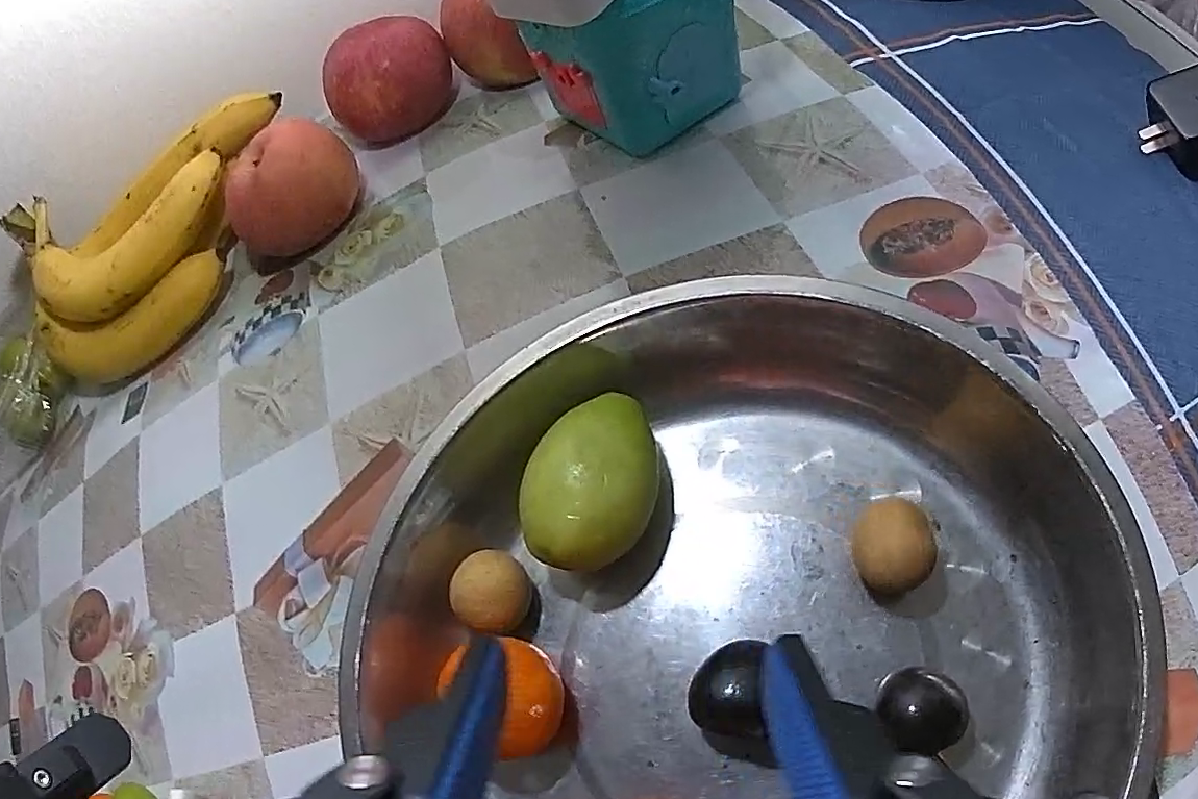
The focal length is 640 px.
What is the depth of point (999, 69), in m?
0.23
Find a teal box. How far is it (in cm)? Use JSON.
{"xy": [654, 65], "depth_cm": 20.9}
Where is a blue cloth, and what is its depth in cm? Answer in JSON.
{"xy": [1025, 46], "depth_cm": 23.7}
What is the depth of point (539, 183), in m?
0.26
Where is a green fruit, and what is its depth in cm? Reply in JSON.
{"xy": [591, 473], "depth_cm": 17.4}
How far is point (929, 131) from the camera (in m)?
0.23
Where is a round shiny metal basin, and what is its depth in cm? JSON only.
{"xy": [793, 403], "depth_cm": 19.8}
